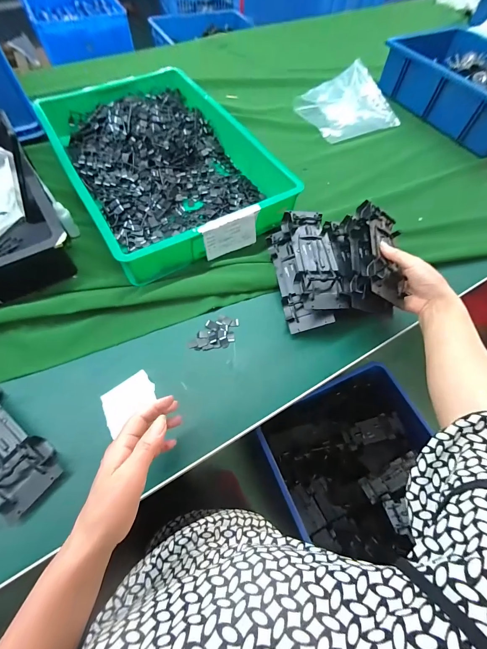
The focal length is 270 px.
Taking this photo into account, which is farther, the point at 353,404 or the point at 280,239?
the point at 353,404

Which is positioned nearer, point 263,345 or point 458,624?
point 458,624

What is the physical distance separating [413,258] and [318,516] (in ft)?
2.642

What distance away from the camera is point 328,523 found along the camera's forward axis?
2.710ft

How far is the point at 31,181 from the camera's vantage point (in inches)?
18.24

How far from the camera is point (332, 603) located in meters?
0.207

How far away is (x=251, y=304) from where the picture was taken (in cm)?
48.1

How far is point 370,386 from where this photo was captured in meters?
0.933

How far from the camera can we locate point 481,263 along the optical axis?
0.556 m

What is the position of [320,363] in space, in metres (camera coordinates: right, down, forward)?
(0.128, 0.064, 0.454)

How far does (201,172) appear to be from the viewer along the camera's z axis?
22.81 inches

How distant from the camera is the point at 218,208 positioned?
55.2cm

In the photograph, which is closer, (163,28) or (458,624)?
(458,624)

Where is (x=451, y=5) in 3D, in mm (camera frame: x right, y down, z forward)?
(949, -1454, 1253)

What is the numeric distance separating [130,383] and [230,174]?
498mm

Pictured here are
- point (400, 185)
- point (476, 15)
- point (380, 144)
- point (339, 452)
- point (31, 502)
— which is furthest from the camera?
point (476, 15)

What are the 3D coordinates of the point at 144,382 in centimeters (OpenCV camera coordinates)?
(-14.8, 8.7, 41.0)

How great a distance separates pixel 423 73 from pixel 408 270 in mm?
705

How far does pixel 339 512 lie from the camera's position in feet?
2.728

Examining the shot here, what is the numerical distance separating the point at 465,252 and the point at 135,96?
0.838m

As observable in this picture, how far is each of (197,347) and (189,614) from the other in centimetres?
29.7

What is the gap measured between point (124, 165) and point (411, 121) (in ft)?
2.565

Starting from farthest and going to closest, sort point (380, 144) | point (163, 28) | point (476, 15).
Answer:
1. point (163, 28)
2. point (476, 15)
3. point (380, 144)
